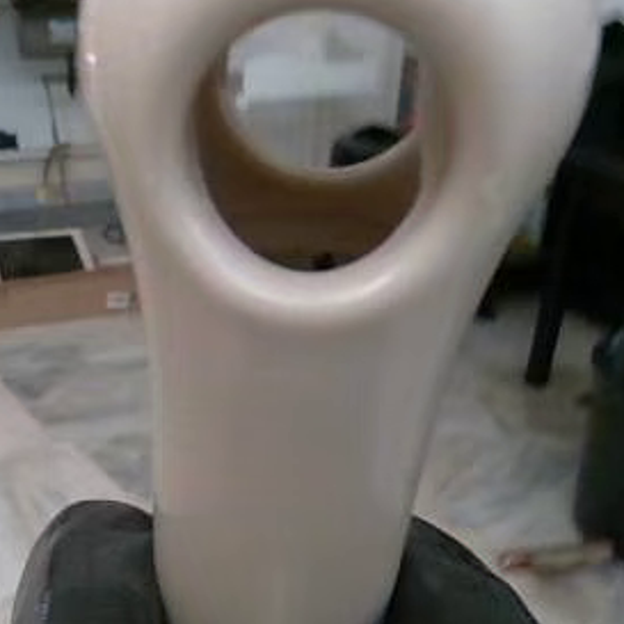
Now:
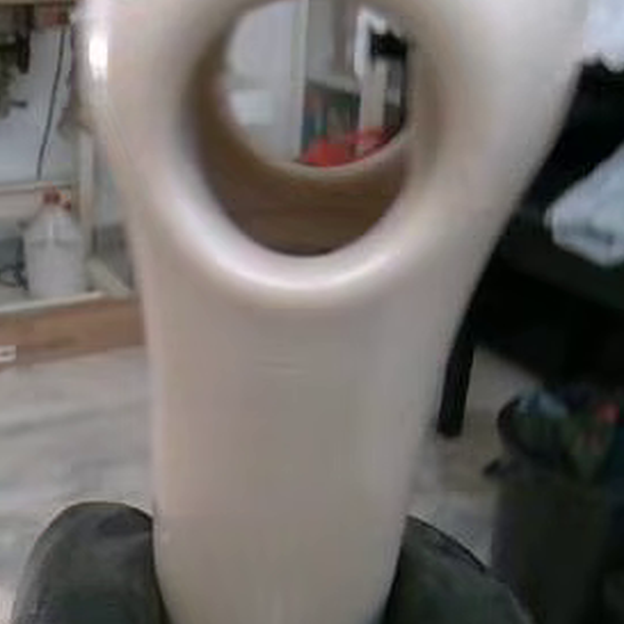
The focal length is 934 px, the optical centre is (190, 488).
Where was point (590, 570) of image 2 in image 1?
out of view
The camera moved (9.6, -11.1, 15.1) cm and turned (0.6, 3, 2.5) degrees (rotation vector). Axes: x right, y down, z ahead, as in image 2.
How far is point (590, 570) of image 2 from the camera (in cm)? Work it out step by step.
In image 1: out of view, so can't triangulate
Depth by eye ≈ 105.8 cm
